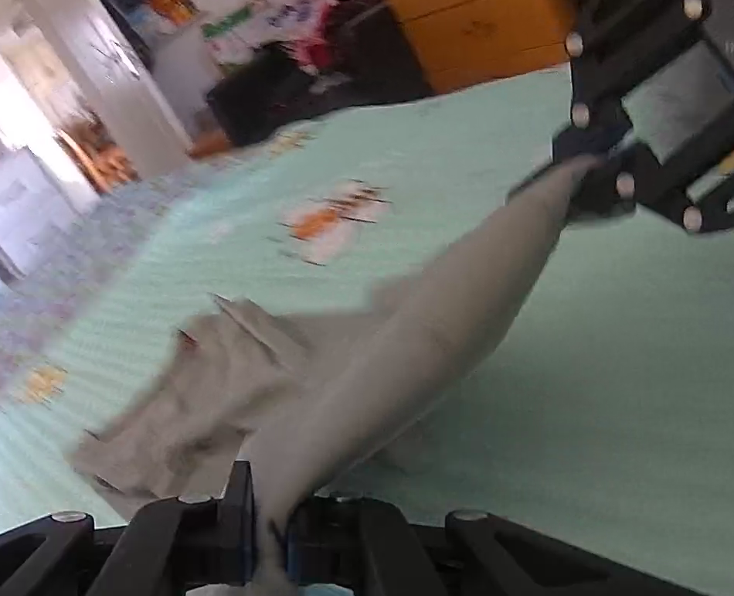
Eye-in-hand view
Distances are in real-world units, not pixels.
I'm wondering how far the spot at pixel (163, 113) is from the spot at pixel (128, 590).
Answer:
The segment joining the spot at pixel (128, 590) and the spot at pixel (163, 113) has a length of 266.8 cm.
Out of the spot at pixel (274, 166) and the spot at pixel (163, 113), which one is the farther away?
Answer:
Of the spot at pixel (274, 166) and the spot at pixel (163, 113), the camera is farther from the spot at pixel (163, 113).
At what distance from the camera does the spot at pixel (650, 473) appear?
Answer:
The spot at pixel (650, 473) lies at roughly 23.0 cm from the camera.
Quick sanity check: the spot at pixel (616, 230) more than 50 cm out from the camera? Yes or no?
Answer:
No
